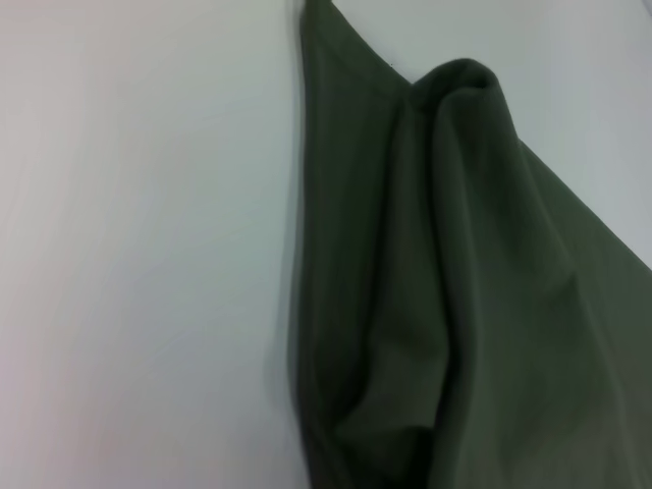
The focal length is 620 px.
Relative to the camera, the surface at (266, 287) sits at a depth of 0.207 m.
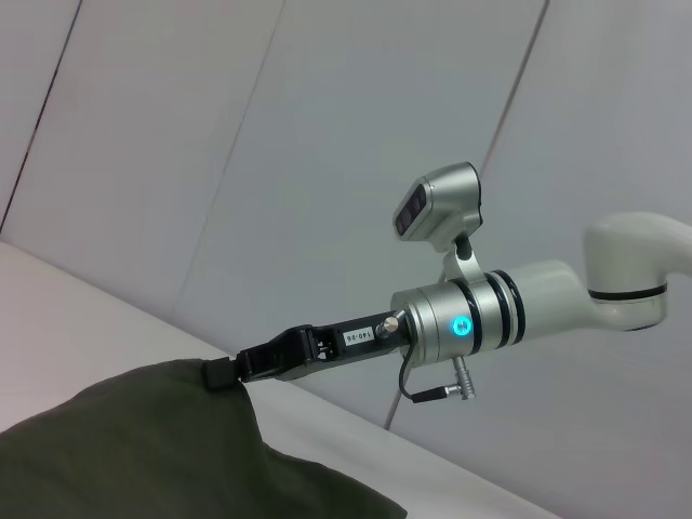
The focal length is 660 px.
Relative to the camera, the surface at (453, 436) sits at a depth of 0.852 m.
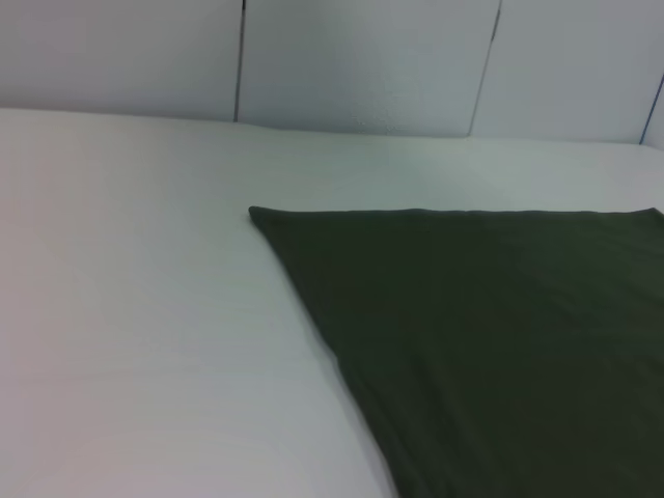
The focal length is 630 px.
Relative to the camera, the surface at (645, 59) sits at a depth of 1.124 m.
